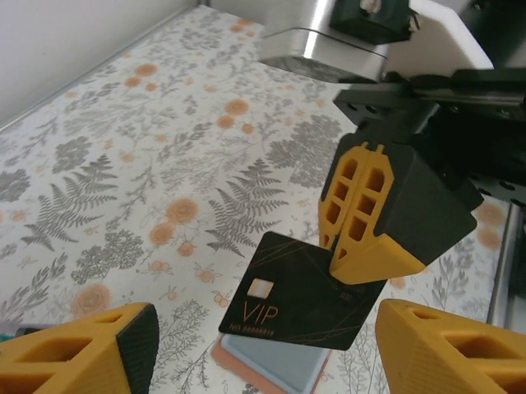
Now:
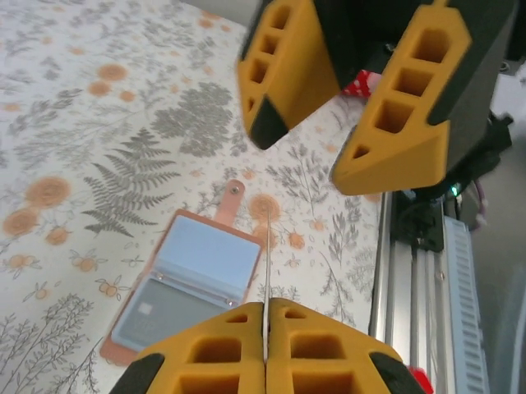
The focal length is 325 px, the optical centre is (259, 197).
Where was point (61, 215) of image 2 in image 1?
[189, 231]
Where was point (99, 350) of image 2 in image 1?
[210, 351]
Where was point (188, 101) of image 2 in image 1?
[300, 133]
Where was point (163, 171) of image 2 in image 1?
[273, 199]
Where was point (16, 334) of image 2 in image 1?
hidden
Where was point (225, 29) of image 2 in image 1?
hidden
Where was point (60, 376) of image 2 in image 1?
[181, 366]
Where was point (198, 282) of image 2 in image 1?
hidden
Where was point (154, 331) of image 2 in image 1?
[256, 345]
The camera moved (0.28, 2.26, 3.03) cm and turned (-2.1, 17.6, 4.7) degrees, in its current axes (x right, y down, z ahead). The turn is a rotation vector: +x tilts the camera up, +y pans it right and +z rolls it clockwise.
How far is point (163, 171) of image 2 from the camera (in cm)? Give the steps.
Same point in image 1: (273, 199)
Lens distortion: small
Without the rotation = (273, 199) rotated by (2.1, -17.6, -4.7) degrees = (171, 190)
Parallax in y = 190 - 171 = 19 px
Pixels from centre = 190 - 197 = -7 px
Depth = (focal length × move down - pixels from centre × move ahead) / parallax = (325 × 2.26 - (-7) × 3.03) / 19 = (734.5 - (-21.21)) / 19 = 755.71 / 19 = 39.8 cm
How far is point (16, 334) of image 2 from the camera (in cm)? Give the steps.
Same point in image 1: hidden, so can't triangulate
Depth ≈ 26.8 cm
